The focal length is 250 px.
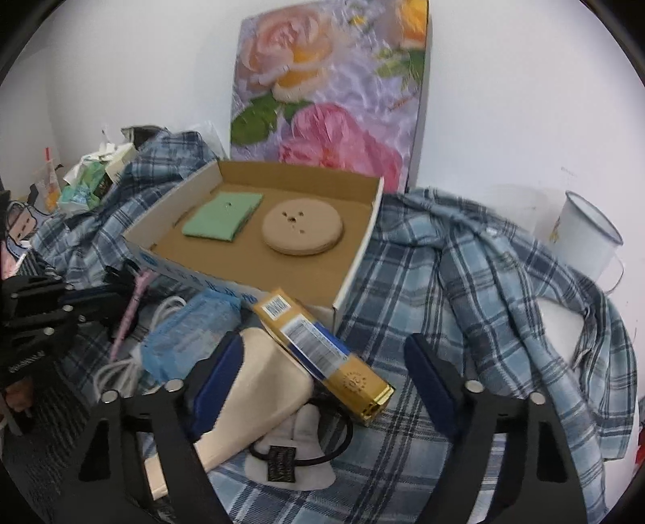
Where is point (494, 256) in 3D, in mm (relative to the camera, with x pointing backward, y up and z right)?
(-177, 10, 153)

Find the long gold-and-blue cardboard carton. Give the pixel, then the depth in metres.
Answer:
(322, 346), 0.110 metres

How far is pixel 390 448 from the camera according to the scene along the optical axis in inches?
4.48

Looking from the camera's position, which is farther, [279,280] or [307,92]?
[307,92]

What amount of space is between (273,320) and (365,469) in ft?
0.339

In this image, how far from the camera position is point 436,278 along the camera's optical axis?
20.2 centimetres

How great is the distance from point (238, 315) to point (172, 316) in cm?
5.0

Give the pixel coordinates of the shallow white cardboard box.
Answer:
(358, 258)

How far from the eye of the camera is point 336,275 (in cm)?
21.6

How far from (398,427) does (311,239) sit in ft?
0.567

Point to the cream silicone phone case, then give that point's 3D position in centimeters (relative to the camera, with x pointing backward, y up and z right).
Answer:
(258, 387), at (-13.0, -7.0, -3.6)

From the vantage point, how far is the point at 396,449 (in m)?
0.113

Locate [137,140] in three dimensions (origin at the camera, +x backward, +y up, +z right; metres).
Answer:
(-0.454, 0.339, -0.482)

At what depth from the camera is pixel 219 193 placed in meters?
0.318

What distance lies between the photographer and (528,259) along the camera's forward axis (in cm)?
19.6

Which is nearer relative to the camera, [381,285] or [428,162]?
[381,285]

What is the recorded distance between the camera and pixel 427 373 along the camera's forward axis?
82 mm

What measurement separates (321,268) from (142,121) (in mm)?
747

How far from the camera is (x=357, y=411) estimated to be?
91 millimetres
